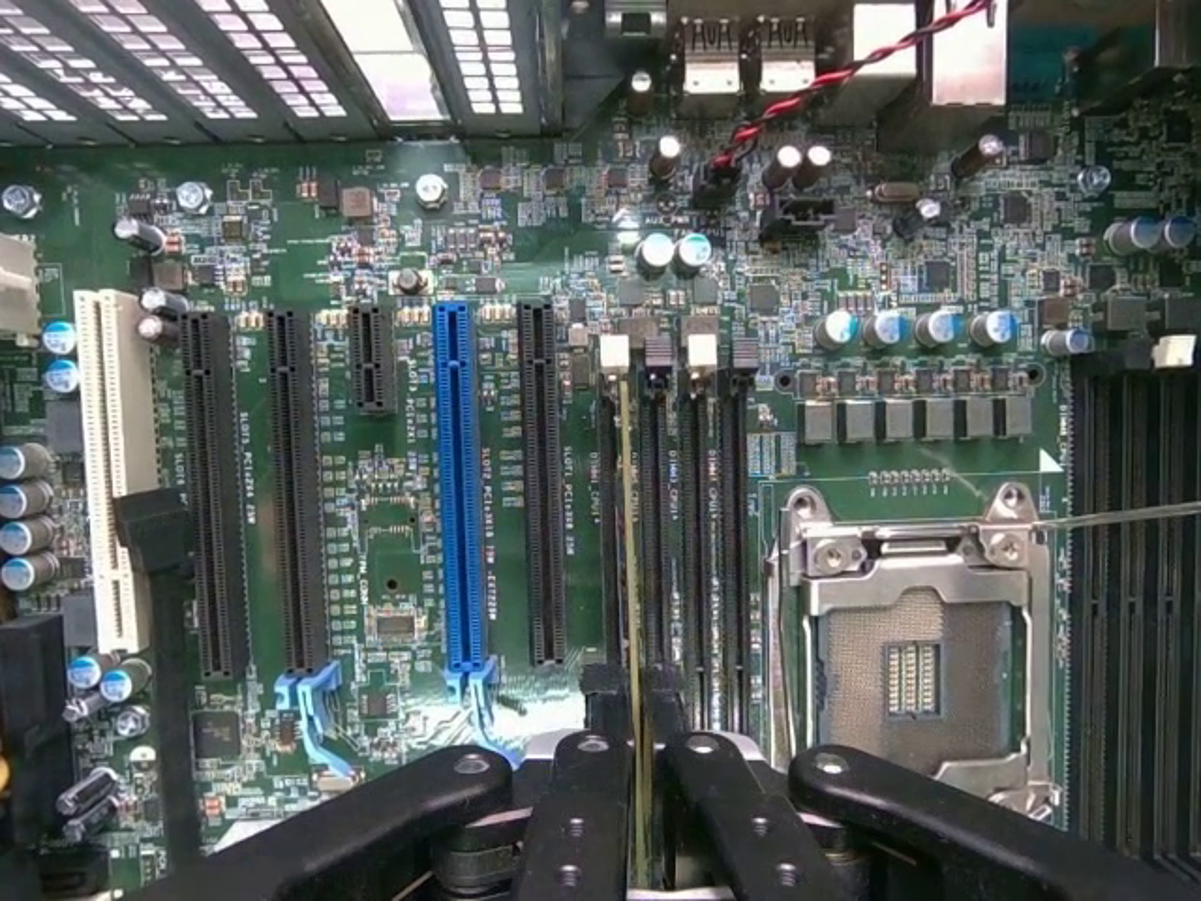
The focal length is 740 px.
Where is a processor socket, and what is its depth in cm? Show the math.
Pixel: (914, 650)
Edge pixels: (803, 655), (1049, 647)
Size in pixels = sqrt((1049 - 803)**2 + (655 - 647)**2) = 246 px
Real size ~ 6.7 cm
Distance from the camera = focal length * real size / size in pixels = 740 * 6.7 / 246 = 20.2 cm
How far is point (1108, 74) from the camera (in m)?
0.182
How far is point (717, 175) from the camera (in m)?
0.173
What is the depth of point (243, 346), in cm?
18.6
